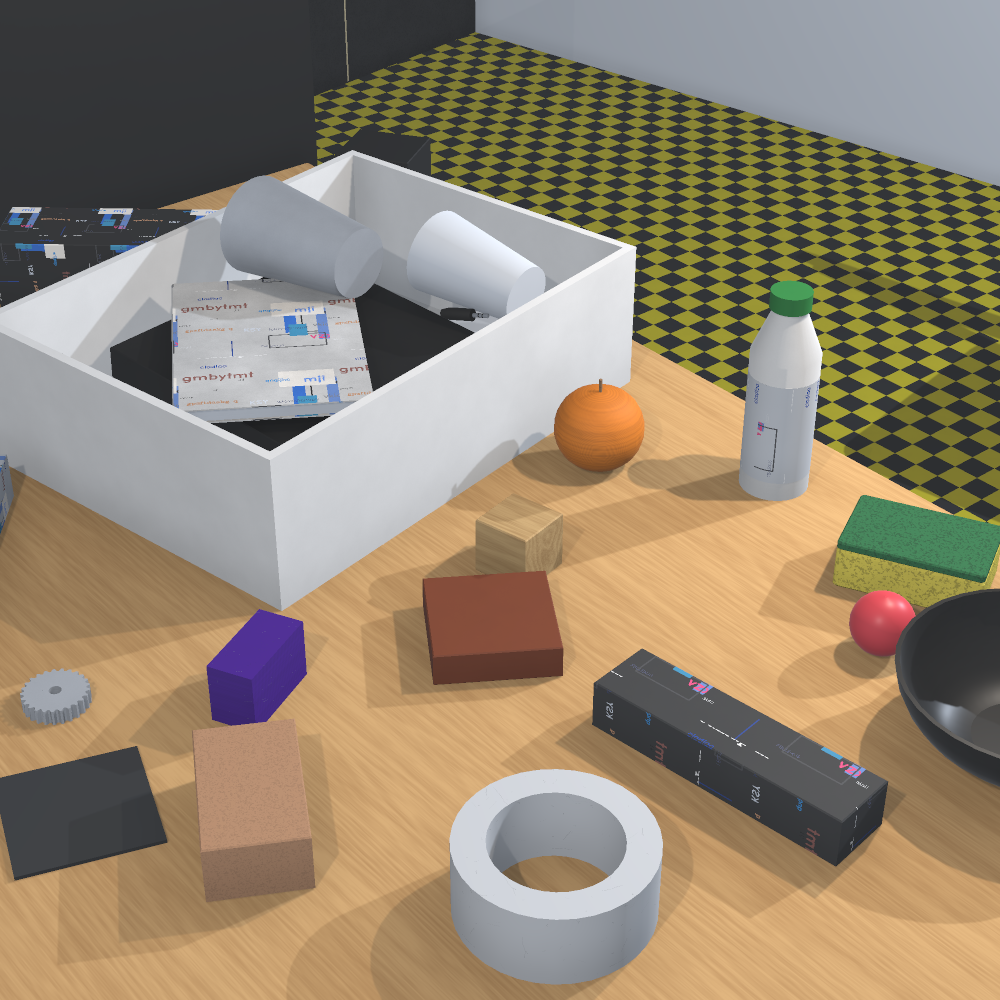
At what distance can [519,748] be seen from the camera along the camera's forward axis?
113.4 cm

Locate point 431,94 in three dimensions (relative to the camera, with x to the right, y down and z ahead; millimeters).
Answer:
(-166, -983, 4509)

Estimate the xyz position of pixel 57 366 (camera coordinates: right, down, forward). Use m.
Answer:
(-0.309, -0.093, 1.296)

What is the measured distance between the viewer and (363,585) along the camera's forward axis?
1.274 metres

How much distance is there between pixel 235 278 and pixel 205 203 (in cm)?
29.1

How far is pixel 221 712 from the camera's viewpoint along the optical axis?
3.768 feet

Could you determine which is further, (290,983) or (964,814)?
(964,814)

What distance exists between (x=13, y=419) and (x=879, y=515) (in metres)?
0.629

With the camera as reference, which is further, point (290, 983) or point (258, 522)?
point (258, 522)

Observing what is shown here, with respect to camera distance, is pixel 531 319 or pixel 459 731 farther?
pixel 531 319

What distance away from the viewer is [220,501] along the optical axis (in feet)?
4.066

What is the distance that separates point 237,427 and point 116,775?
30.2 centimetres

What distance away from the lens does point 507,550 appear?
1.259 metres

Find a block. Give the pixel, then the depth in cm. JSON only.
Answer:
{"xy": [257, 669], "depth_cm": 113.0}

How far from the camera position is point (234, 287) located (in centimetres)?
144.5

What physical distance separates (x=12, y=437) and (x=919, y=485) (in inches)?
78.17

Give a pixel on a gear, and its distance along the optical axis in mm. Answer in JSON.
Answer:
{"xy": [56, 696], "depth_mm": 1158}

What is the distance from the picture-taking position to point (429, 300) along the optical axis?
160.9cm

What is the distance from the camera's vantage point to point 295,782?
1.050 metres
